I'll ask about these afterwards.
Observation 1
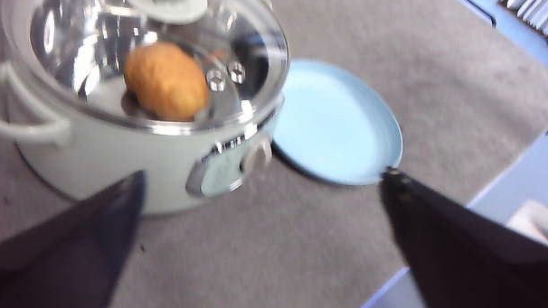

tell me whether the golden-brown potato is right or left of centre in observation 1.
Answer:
Left
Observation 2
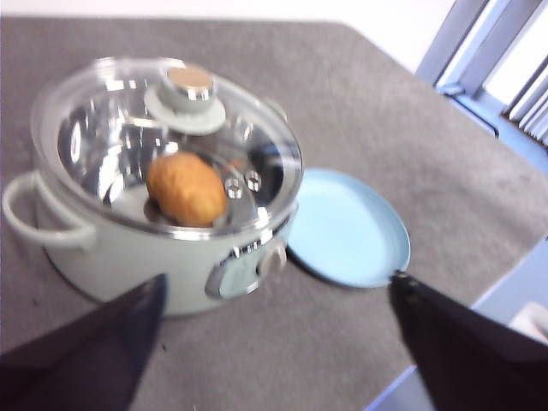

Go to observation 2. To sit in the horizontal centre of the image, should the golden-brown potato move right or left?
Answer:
Right
